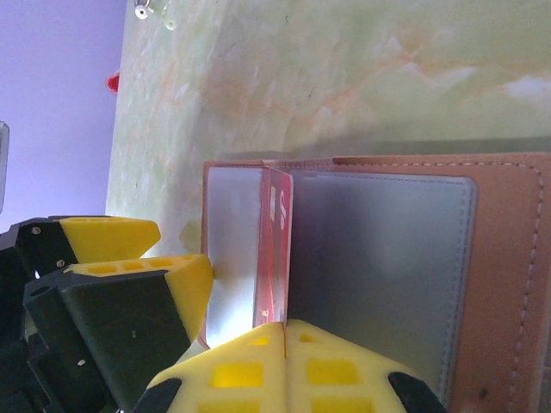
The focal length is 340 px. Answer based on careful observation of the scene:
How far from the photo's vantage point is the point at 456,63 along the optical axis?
0.275ft

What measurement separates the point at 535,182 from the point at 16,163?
0.633 meters

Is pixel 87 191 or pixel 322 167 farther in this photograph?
pixel 87 191

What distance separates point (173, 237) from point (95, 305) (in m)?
0.132

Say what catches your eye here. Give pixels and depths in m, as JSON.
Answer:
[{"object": "red card", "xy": [274, 251], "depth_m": 0.113}, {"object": "card holder", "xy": [508, 259], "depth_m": 0.070}]

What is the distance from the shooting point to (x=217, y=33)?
0.206 meters

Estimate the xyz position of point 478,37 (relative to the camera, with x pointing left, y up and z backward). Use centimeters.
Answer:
(-4.8, 4.1, -8.0)

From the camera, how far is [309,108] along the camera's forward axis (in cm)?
13.0

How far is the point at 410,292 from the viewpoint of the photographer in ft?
0.282

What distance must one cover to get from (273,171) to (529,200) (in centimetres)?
7.5

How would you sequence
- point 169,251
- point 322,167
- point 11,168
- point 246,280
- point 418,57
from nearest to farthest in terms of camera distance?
point 418,57 → point 322,167 → point 246,280 → point 169,251 → point 11,168

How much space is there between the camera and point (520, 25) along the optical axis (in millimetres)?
73

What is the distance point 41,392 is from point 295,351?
0.114 m

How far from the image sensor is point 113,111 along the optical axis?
56.4cm

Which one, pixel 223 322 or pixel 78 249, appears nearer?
pixel 223 322

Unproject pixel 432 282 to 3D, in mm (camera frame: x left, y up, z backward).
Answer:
(-38, -18, -81)

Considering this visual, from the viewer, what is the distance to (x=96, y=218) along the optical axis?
0.236 metres

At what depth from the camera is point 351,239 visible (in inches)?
4.00
